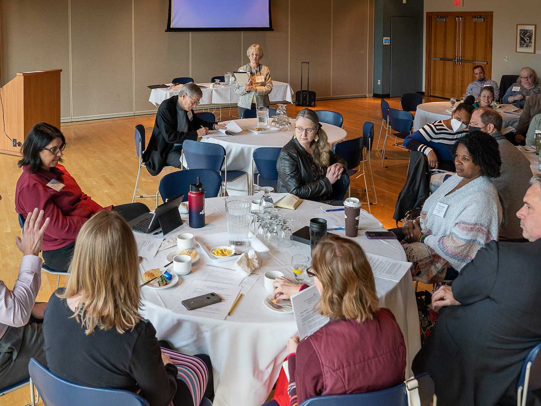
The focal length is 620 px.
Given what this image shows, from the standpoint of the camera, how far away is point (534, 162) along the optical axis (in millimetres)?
5482

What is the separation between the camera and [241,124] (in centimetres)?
709

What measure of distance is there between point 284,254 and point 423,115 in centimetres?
584

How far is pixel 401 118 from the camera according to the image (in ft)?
27.0

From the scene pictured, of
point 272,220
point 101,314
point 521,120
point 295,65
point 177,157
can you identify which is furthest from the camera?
point 295,65

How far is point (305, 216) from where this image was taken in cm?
377

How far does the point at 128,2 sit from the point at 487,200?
10.7 metres

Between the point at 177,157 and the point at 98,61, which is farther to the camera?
the point at 98,61

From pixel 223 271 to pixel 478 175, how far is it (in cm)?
166

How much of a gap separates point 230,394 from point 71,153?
24.9 ft

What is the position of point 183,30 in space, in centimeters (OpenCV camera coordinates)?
(-188, -372, 1323)

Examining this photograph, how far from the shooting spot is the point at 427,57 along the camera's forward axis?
16139 mm

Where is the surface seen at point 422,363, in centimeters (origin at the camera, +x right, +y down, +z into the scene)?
(71, 75, 289)

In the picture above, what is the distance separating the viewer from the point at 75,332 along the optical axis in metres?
2.03

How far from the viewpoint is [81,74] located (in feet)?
40.5

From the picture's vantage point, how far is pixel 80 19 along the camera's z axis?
12059 mm

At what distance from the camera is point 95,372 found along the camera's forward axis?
202 cm

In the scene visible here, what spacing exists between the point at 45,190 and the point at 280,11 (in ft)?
38.4

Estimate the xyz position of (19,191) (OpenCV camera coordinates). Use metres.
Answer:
(-1.52, -0.07, 3.71)

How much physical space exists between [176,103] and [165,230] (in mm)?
3325

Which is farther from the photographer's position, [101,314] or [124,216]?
[124,216]

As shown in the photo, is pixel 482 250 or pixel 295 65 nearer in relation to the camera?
pixel 482 250

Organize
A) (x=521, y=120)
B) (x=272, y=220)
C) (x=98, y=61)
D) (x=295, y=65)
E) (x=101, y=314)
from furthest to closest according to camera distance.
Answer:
1. (x=295, y=65)
2. (x=98, y=61)
3. (x=521, y=120)
4. (x=272, y=220)
5. (x=101, y=314)
